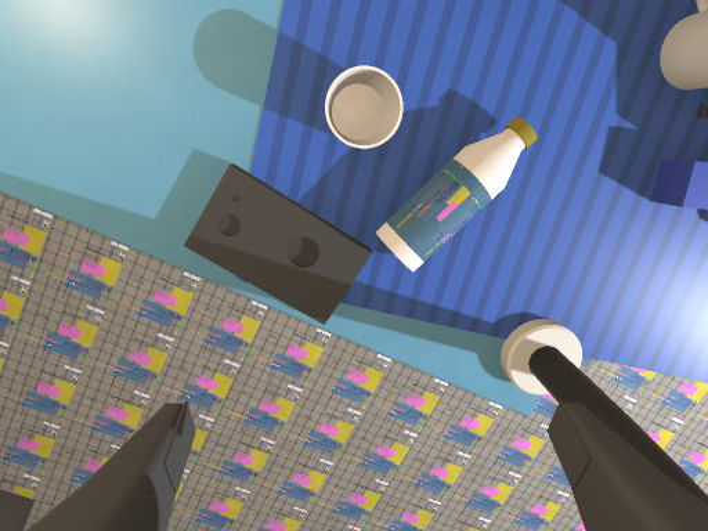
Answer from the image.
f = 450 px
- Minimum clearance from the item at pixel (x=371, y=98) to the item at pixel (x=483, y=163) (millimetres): 62
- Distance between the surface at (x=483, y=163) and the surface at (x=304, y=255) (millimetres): 199
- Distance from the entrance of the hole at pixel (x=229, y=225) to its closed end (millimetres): 6
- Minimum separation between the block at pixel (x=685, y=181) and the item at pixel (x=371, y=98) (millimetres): 298
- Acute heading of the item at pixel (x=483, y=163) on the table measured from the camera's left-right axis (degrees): 44
